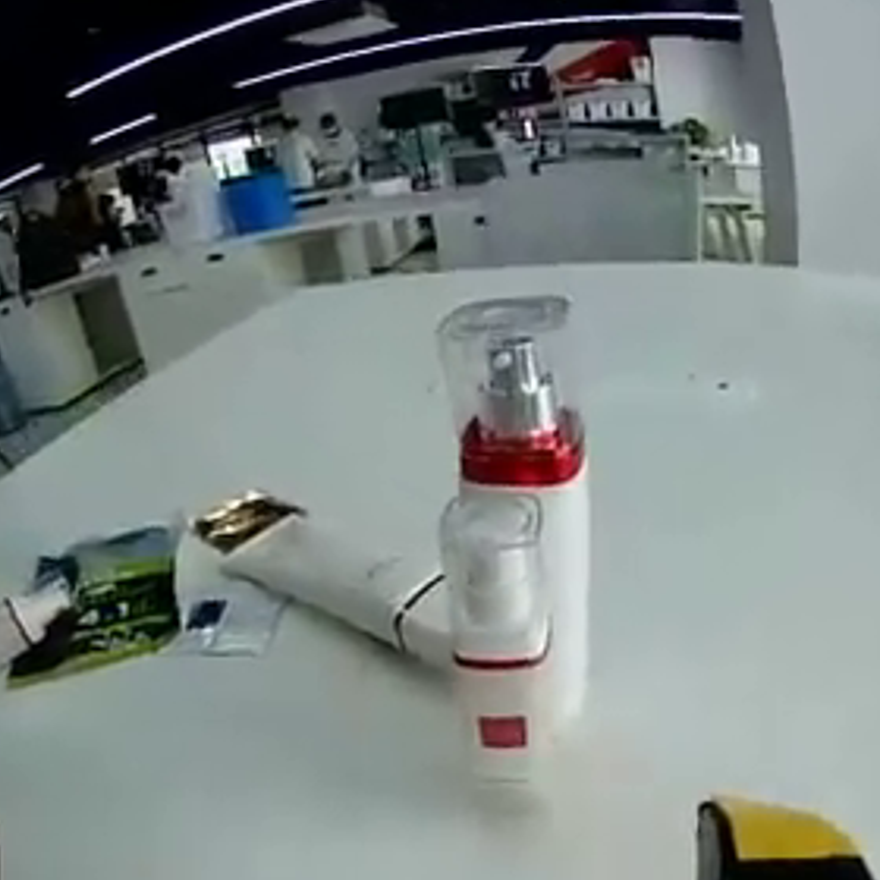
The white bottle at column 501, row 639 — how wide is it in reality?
3 centimetres
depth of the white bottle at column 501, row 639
18 centimetres
